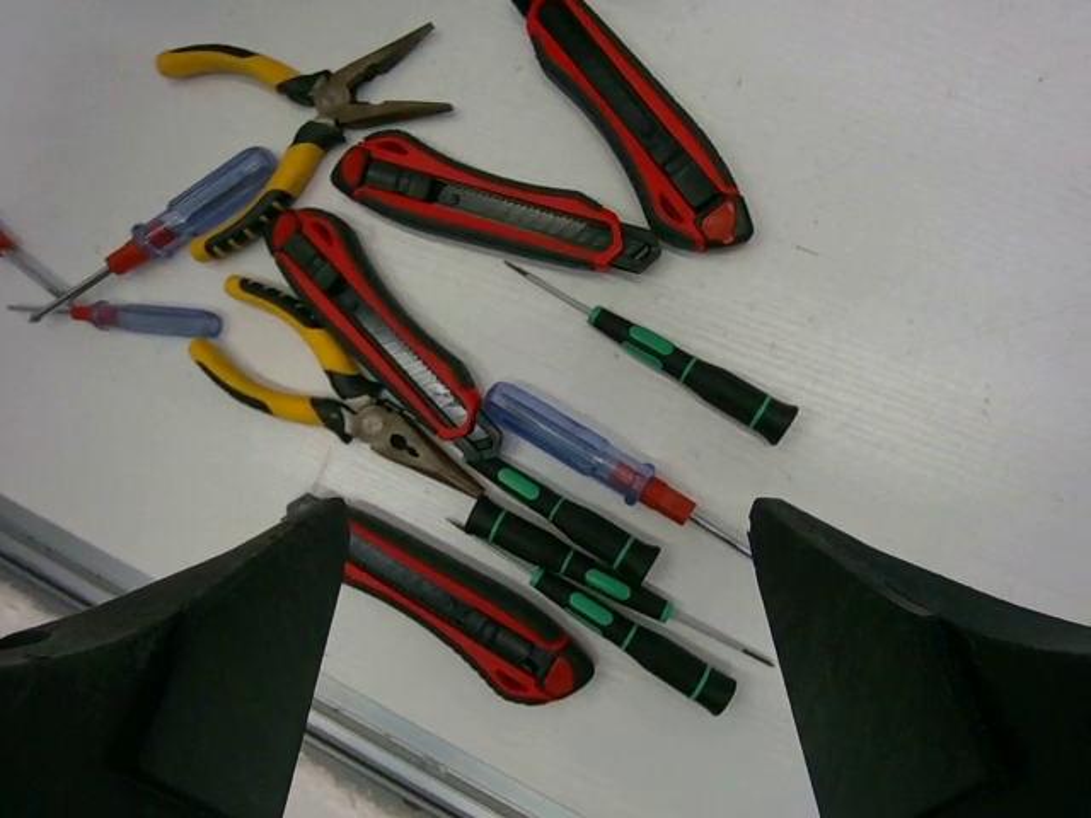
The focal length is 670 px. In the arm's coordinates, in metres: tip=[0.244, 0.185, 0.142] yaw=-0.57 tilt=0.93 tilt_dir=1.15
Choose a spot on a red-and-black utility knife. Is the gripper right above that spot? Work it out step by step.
Red-and-black utility knife: pixel (452, 605)
Going straight down, the gripper lands at: (615, 490)
Gap right in the image: about -0.073 m
Gap up in the image: about -0.051 m
Image right, in the arm's axes = (cos(yaw), sin(yaw)) = (cos(-0.57), sin(-0.57)) = (0.842, -0.540)
Image up, in the arm's axes = (-sin(yaw), cos(yaw)) = (0.540, 0.842)
Move = gap right * image right + gap up * image up = -0.073 * (0.842, -0.540) + (-0.051) * (0.540, 0.842) = (-0.089, -0.004) m
Target = tip + move = (0.244, 0.185) + (-0.089, -0.004) = (0.155, 0.181) m
Distance to move = sqrt((-0.089)^2 + (-0.004)^2) = 0.089 m
Lined up (within 0.02 m)? 0.089 >= 0.02, so no
